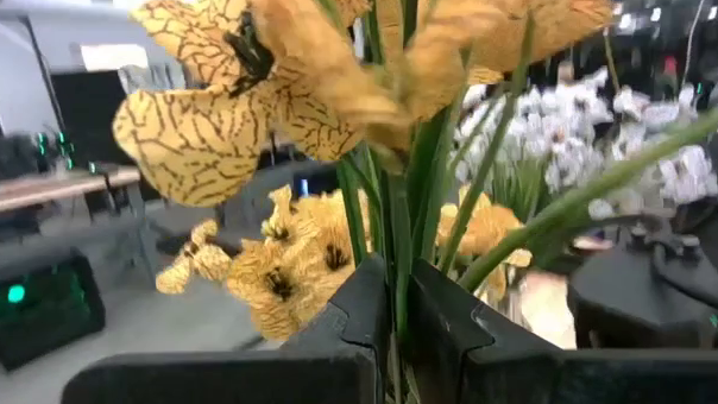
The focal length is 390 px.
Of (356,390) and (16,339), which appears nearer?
(356,390)

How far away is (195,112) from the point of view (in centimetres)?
8.5

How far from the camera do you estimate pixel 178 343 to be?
2136mm

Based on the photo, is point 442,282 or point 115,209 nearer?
point 442,282

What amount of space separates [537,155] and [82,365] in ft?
8.341

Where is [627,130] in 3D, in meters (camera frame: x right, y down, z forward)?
(0.206, -0.055, 0.294)

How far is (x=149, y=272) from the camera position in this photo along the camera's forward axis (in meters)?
3.122

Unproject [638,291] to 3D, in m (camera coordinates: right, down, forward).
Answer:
(0.144, 0.046, 0.196)

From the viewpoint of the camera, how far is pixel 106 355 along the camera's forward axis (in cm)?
209.7

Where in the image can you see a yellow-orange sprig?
[272, 77]

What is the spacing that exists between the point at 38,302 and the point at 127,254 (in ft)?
3.390

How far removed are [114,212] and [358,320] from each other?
3.206 meters

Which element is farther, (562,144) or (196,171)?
(562,144)

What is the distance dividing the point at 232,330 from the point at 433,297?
237.2 centimetres

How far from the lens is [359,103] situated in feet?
0.256

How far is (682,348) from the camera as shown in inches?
7.02

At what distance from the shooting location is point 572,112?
1.063 ft

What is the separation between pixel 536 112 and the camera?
33.8cm
